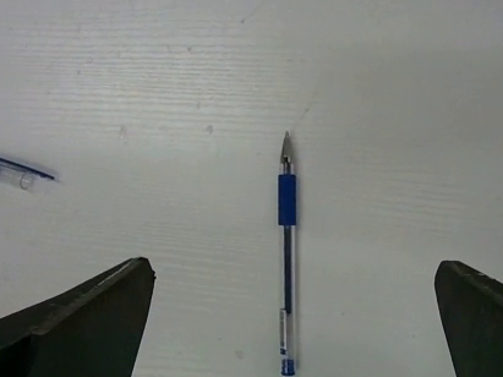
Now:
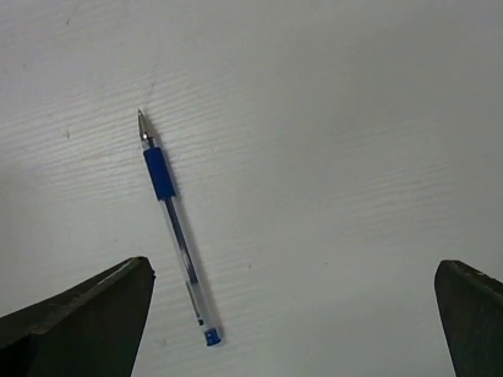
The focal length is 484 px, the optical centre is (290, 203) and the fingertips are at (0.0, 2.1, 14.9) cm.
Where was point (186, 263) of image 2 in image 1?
[286, 293]
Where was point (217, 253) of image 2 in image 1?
[316, 287]
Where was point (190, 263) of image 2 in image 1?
[289, 294]
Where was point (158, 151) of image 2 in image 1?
[293, 177]
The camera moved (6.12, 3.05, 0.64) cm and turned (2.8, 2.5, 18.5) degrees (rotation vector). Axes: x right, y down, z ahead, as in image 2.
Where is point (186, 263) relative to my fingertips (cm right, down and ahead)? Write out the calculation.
Same point in image 1: (286, 293)
Lens distortion: small
Corrected for the turn = (286, 293) rotated by (-2.8, -2.5, -18.5) degrees = (298, 317)
Disparity in x = 298 - 186 = 112 px
Pixels from centre = 298 - 290 = 8 px
Depth = (focal length × move right - pixels from centre × move ahead) / disparity = (484 × 6.12 - 8 × 0.64) / 112 = (2962.08 - 5.12) / 112 = 2956.96 / 112 = 26.4 cm
Right of the camera = (x - centre x) × depth / focal length = (186 - 290) × 26.4 / 484 = -5.7 cm
Down from the camera = (y - centre y) × depth / focal length = (263 - 203) × 26.4 / 484 = 3.3 cm
From the fingertips = (right, down, depth) - fingertips = (-5.7, 3.3, 26.4) - (0.0, 2.1, 14.9) = (-5.7, 1.2, 11.5) cm
Would closing now pinch that exact spot? no
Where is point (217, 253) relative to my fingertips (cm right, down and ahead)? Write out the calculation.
Same point in image 1: (316, 287)
Lens distortion: small
Corrected for the turn = (316, 287) rotated by (-2.8, -2.5, -18.5) degrees = (325, 302)
Disparity in x = 325 - 217 = 108 px
Pixels from centre = 325 - 290 = 35 px
Depth = (focal length × move right - pixels from centre × move ahead) / disparity = (484 × 6.12 - 35 × 0.64) / 108 = (2962.08 - 22.4) / 108 = 2939.68 / 108 = 27.2 cm
Right of the camera = (x - centre x) × depth / focal length = (217 - 290) × 27.2 / 484 = -4.1 cm
Down from the camera = (y - centre y) × depth / focal length = (253 - 203) × 27.2 / 484 = 2.8 cm
From the fingertips = (right, down, depth) - fingertips = (-4.1, 2.8, 27.2) - (0.0, 2.1, 14.9) = (-4.1, 0.7, 12.3) cm
Would closing now pinch that exact spot? no
